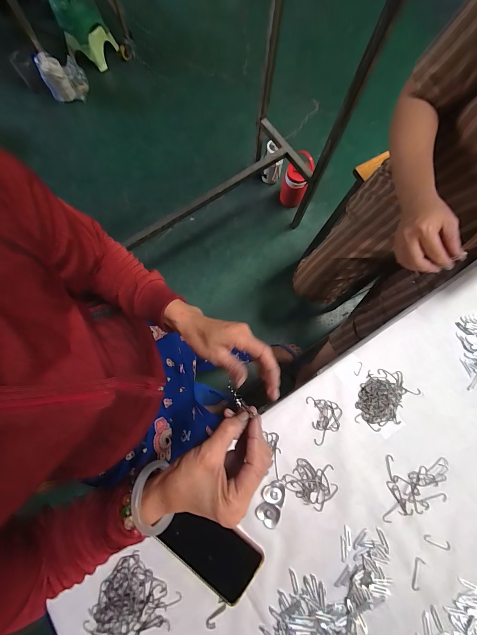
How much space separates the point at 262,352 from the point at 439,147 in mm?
526

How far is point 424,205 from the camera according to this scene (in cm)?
39.3

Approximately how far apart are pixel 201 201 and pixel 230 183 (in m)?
0.149

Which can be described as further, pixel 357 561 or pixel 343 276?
pixel 343 276

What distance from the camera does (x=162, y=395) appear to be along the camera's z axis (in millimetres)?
483

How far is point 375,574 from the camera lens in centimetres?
38.1

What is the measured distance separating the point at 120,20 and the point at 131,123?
0.382 m

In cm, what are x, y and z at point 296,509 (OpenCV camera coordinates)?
(8.9, 29.3, 39.8)

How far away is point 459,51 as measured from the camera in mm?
380

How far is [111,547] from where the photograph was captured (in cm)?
26.4

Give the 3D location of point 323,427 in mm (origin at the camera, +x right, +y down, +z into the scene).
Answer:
(138, 178, 422)

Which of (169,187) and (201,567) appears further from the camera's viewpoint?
(169,187)

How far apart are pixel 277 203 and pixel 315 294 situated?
0.871 metres

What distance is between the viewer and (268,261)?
53.10 inches

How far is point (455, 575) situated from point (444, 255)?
474 mm

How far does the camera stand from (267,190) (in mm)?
1455

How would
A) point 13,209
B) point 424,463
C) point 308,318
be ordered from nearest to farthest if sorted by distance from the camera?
point 13,209
point 424,463
point 308,318

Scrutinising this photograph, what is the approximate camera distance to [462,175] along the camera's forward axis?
1.547 ft

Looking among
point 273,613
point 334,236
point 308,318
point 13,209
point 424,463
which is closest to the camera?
point 13,209

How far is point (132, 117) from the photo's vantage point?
1415mm

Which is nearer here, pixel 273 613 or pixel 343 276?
pixel 273 613

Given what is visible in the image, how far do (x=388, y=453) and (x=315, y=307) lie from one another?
0.913 m

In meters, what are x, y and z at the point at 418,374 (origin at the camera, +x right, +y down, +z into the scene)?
(0.310, 0.099, 0.449)
